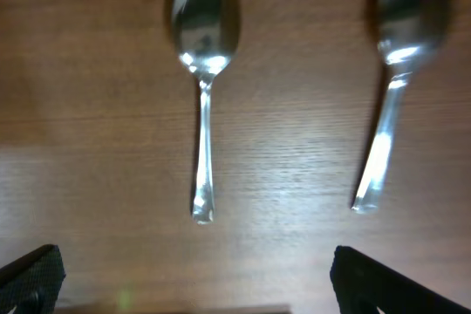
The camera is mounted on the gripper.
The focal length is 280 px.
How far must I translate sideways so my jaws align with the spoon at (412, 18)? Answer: Right by 13.2 cm.
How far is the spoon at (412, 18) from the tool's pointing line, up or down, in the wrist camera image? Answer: Up by 7.6 cm.
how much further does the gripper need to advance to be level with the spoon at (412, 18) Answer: 11.8 cm.
